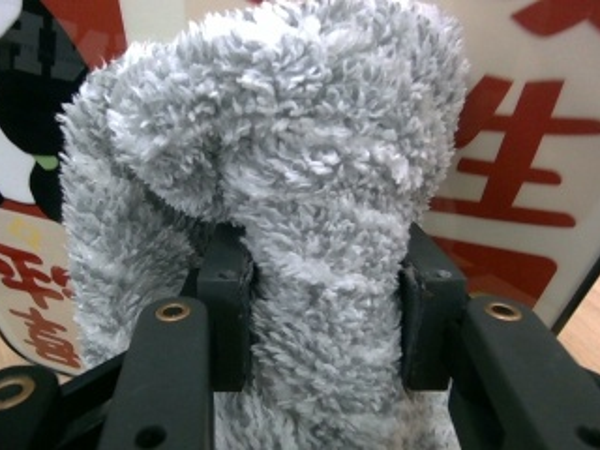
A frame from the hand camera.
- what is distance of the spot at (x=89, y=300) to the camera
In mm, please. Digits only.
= 98
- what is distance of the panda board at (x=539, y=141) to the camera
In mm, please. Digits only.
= 110
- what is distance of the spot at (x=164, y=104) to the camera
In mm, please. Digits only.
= 79
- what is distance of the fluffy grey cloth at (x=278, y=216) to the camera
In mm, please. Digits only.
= 81
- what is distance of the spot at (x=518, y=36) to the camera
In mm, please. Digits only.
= 97
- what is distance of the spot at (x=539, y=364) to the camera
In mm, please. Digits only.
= 60
